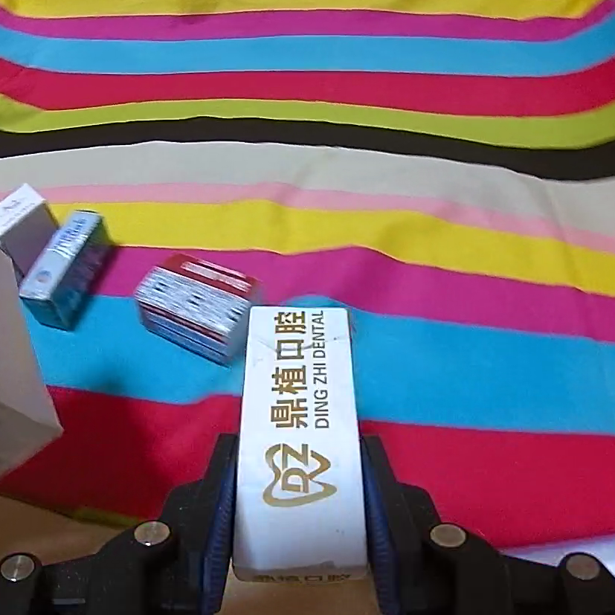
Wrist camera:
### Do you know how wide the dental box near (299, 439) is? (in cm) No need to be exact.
The breadth of the dental box near (299, 439) is about 3 cm.

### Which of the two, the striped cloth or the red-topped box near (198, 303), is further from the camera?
Given the striped cloth and the red-topped box near (198, 303), the farther one from the lens is the striped cloth.

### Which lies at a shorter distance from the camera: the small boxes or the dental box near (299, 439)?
Between the dental box near (299, 439) and the small boxes, the nearer to the camera turns out to be the dental box.

